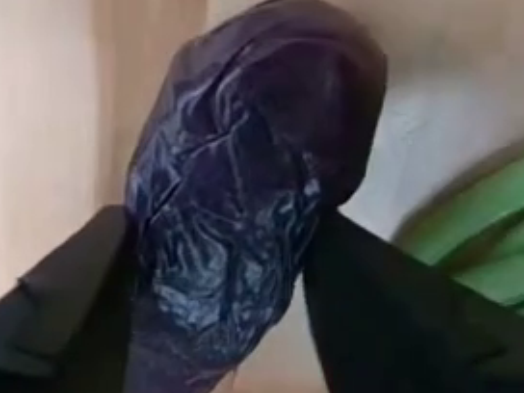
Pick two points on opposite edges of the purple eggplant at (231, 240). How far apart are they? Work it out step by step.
True span ≈ 2.9 cm
Edge pixels: (125, 196), (299, 269)
Span in the image = √((299 − 125)² + (269 − 196)²) = 189 px
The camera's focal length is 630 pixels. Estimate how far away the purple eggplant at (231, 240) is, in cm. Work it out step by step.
Depth = focal length × true span ÷ span in the image = 630 × 2.9 ÷ 189 = 9.7 cm
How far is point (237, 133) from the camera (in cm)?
9.0
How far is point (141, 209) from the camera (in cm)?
9.7
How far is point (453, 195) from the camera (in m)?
0.126
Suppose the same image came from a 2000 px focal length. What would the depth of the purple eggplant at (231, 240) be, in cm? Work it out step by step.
Depth = focal length × true span ÷ span in the image = 2000 × 2.9 ÷ 189 = 30.7 cm
